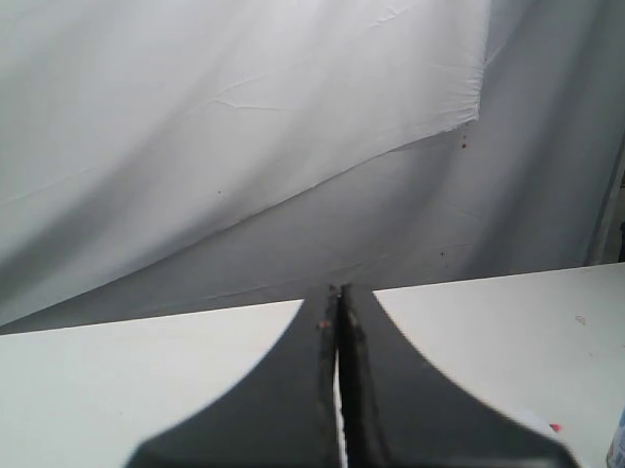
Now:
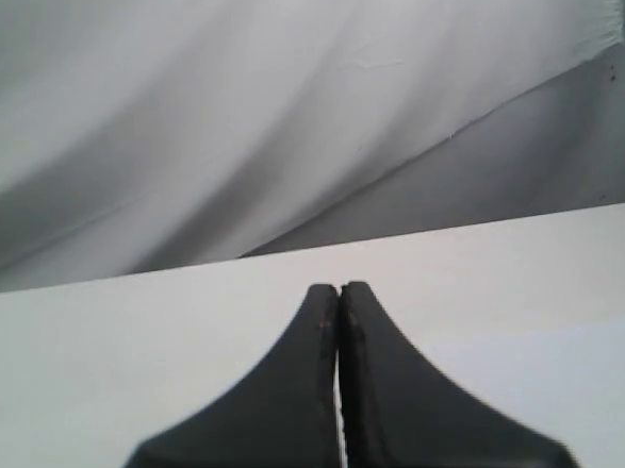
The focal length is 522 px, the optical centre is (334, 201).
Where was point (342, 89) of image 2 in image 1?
[205, 130]
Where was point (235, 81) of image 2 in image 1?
[79, 107]
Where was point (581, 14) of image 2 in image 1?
[444, 88]
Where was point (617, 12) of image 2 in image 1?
[474, 91]
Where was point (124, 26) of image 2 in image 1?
out of view
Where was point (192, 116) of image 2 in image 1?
[19, 141]
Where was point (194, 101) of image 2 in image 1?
[23, 125]
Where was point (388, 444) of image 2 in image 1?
on the gripper
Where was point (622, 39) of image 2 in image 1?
[477, 117]
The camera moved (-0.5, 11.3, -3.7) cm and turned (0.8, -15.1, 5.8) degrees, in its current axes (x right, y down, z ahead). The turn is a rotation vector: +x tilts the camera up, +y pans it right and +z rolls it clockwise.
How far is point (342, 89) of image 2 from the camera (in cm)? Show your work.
Same point in image 1: (205, 130)
Lens distortion: small
Without the rotation = (205, 130) rotated by (-0.8, 15.1, -5.8) degrees = (339, 146)
Shift in y = 146 - 89 = 57 px
Pixels from centre = 146 - 201 = -55 px
Depth = (focal length · move down - pixels from centre · move ahead) / shift = (522 · 11.3 - (-55) · (-3.7)) / 57 = (5898.6 - 203.5) / 57 = 5695.1 / 57 = 99.9 cm
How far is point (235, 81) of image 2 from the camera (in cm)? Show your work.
Same point in image 1: (79, 107)
Lens distortion: small
Without the rotation = (79, 107) rotated by (-0.8, 15.1, -5.8) degrees = (226, 140)
Shift in y = 140 - 81 = 59 px
Pixels from centre = 140 - 201 = -61 px
Depth = (focal length · move down - pixels from centre · move ahead) / shift = (522 · 11.3 - (-61) · (-3.7)) / 59 = (5898.6 - 225.7) / 59 = 5672.9 / 59 = 96.2 cm
